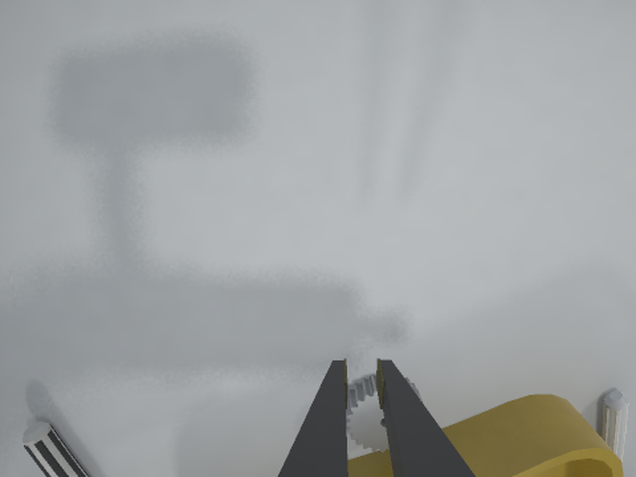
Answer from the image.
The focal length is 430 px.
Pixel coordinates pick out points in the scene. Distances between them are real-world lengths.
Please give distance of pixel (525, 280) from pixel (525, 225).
About 26 millimeters.
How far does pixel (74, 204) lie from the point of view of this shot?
About 173 millimeters.
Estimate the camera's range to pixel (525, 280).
About 182 millimeters.
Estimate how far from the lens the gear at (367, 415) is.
About 179 millimeters.
